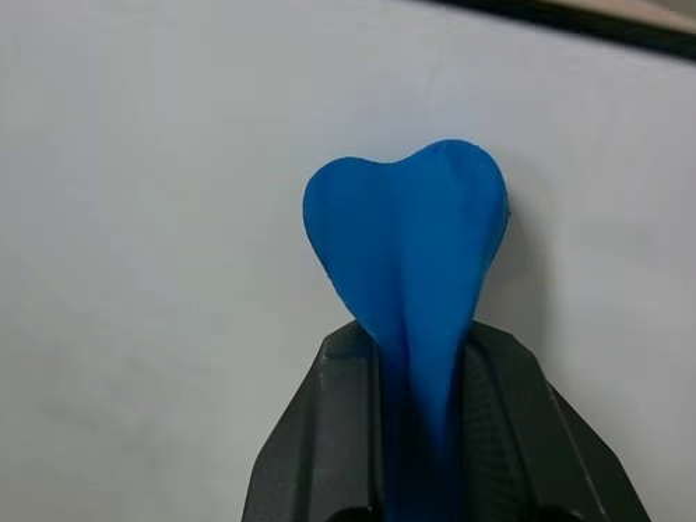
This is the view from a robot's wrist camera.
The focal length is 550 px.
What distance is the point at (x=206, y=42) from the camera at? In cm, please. 11.7 centimetres.
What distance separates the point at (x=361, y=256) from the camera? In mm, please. 90 millimetres.
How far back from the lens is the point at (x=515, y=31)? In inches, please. 4.2 inches.
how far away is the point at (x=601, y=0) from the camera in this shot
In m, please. 0.104 metres.
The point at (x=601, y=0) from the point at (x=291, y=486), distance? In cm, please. 10.2 centimetres.
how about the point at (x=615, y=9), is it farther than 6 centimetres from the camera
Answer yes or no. Yes.
